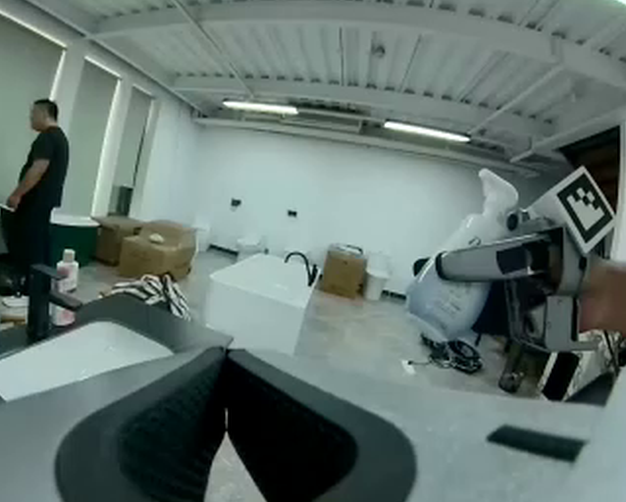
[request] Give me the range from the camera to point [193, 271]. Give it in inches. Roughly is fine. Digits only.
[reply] 148
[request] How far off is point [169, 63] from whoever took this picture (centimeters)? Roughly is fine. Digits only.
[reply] 326
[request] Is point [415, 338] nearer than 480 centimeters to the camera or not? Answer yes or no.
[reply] yes
